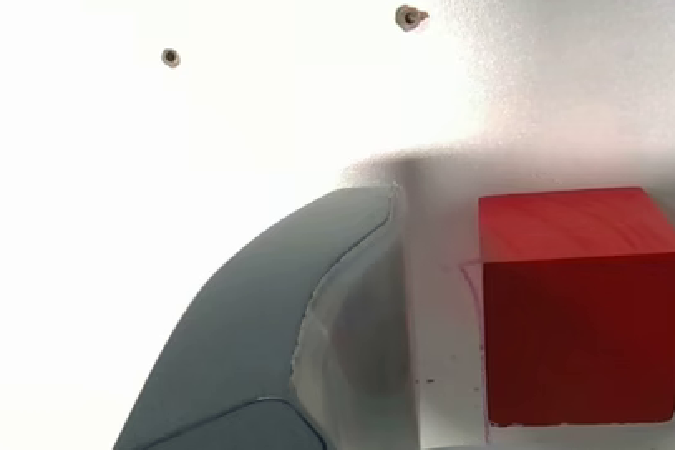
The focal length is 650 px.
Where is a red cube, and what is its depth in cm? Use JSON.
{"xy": [584, 304], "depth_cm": 12.8}
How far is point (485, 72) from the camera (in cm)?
14.8
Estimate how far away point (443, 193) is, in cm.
16.1
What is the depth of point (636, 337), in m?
0.130
